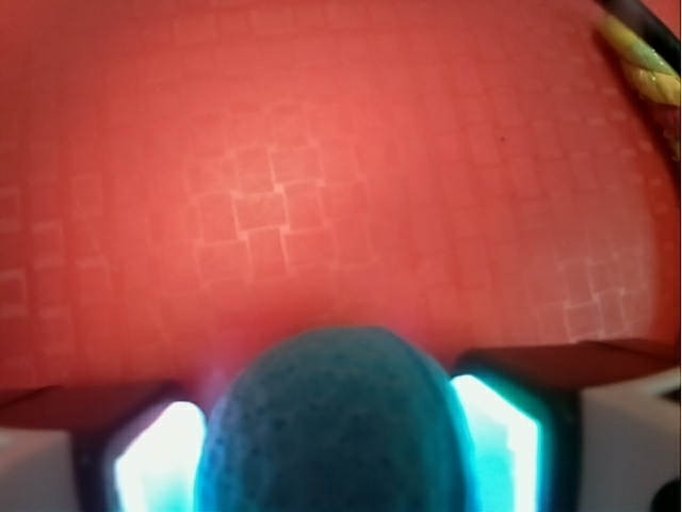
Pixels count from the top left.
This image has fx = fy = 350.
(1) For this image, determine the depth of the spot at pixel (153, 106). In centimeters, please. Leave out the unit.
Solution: 7
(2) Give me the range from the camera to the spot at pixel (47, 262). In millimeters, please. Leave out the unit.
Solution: 62
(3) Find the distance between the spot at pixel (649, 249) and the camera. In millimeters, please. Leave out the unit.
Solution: 80
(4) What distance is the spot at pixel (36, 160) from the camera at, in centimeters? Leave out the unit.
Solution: 6
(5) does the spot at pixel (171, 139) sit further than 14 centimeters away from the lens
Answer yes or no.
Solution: No.
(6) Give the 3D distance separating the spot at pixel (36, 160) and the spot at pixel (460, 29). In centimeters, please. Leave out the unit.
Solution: 9
